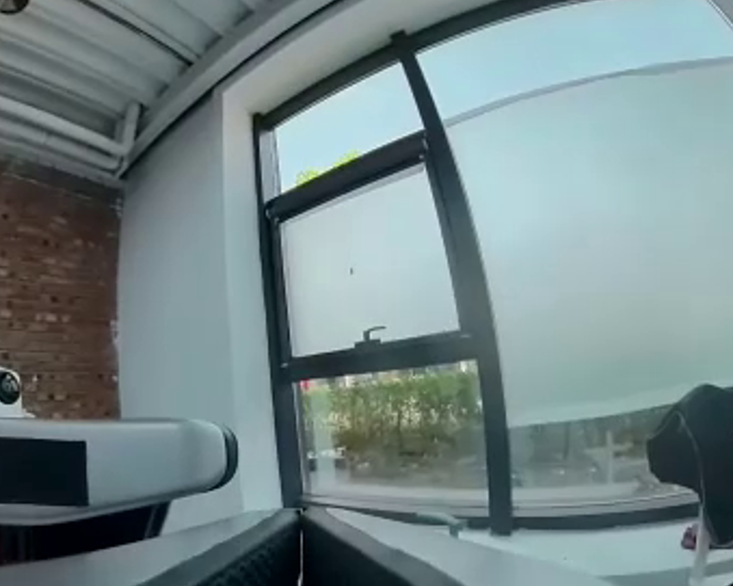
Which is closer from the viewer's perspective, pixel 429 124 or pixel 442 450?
pixel 442 450

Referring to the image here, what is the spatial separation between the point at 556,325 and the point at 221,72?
204.1 cm

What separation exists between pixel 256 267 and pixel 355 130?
0.842 metres

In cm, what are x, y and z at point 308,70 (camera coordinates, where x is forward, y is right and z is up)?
(164.1, -27.5, 122.9)

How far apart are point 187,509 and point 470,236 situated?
174.5 cm

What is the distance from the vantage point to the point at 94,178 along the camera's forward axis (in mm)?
1785

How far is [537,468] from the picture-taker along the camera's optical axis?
1.023 metres

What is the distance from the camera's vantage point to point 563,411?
103.5cm

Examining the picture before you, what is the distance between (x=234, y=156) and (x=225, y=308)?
0.844 m

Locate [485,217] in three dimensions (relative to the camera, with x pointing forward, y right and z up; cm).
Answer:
(128.1, 46.5, 29.9)

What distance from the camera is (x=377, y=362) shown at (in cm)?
129.7

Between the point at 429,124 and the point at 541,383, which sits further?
the point at 429,124

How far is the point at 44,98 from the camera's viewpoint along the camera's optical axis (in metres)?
1.330

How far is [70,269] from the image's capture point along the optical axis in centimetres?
154.3

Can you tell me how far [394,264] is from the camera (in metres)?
1.382

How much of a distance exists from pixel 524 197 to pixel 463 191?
0.773 feet

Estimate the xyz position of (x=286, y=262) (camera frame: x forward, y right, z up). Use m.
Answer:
(1.618, -0.398, 0.159)

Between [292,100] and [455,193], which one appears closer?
[455,193]

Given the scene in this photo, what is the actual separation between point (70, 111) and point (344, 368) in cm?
238.4

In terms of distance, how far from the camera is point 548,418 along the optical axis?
1.049m

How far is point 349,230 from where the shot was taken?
1.504 m
